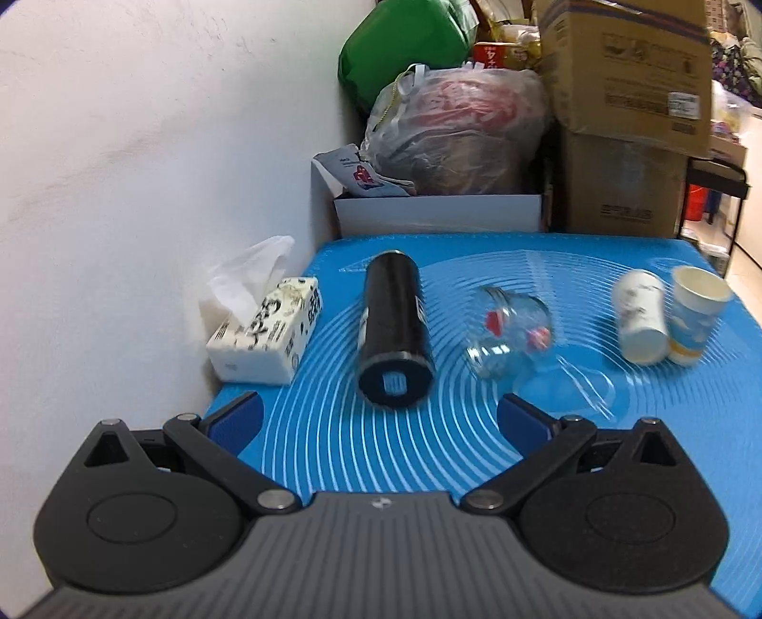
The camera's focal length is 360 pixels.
How far is the white paper cup seen at 641,317 from me, looking through this camera? A rough figure will do. Say it as you would aloud. -> Eleven inches
In the real world, how wide is the black cylindrical cup seen at 396,334? A rough figure will do. Say it as you would aloud. -> Two inches
What's the depth to the tissue box seen at 267,334? A rough figure will do. Say it as you would aloud. -> Thirteen inches
Could you work out the distance between the black cylindrical cup seen at 396,334 and the white paper cup seen at 641,317? A rough figure will do. Say it as you would aloud. -> Nine inches
Estimate the real-world distance between the tissue box seen at 267,334 and the blue mat seen at 334,453. A rough figure will do. Say it as you would aloud. -> Five inches
